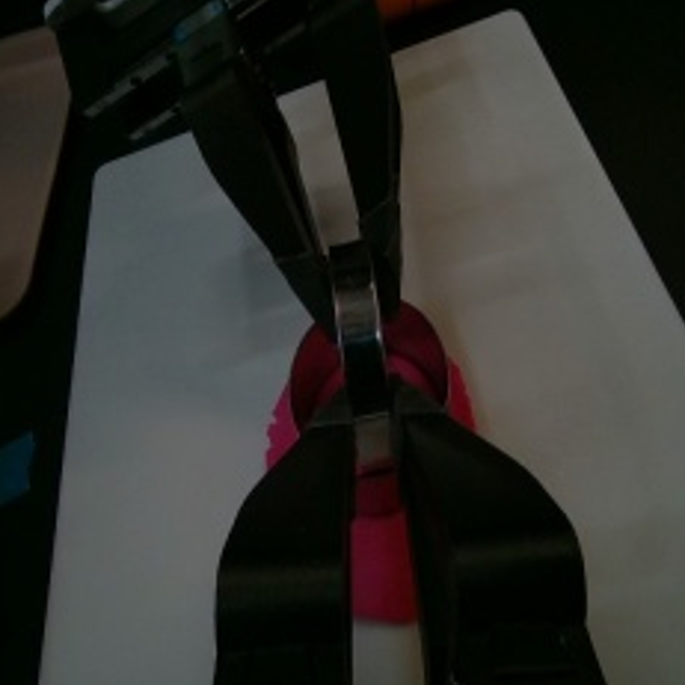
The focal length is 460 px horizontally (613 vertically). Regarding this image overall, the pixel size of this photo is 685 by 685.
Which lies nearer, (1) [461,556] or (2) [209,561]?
(1) [461,556]

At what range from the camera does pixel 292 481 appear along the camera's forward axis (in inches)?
3.73

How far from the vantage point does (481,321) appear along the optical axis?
0.613ft

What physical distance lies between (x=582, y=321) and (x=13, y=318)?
26.4cm

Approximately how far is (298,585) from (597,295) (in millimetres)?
162

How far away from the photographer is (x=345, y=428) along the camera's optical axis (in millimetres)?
116

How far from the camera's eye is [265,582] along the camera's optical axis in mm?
71

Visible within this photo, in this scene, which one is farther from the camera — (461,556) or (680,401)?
(680,401)

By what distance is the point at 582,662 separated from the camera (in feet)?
0.22

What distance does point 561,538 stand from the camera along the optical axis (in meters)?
0.07

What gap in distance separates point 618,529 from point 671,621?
0.02m

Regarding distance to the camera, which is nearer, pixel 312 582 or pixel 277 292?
pixel 312 582

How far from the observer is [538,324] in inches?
7.17

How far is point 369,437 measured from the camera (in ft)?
0.42

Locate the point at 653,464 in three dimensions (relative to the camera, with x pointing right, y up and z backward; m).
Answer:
(0.108, -0.032, -0.156)

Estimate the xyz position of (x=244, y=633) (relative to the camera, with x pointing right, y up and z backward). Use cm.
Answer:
(-1.5, -3.3, -7.0)

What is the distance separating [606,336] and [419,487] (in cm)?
11.8
